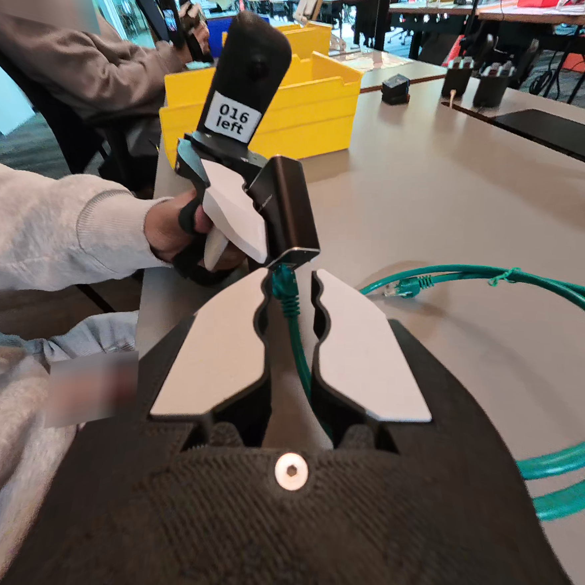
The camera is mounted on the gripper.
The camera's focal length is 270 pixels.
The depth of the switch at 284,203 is 14 cm.
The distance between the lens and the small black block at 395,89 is 55 cm.
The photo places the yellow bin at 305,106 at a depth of 37 cm.
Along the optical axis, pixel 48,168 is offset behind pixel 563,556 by 227 cm.
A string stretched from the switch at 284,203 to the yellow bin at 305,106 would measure 32 cm.
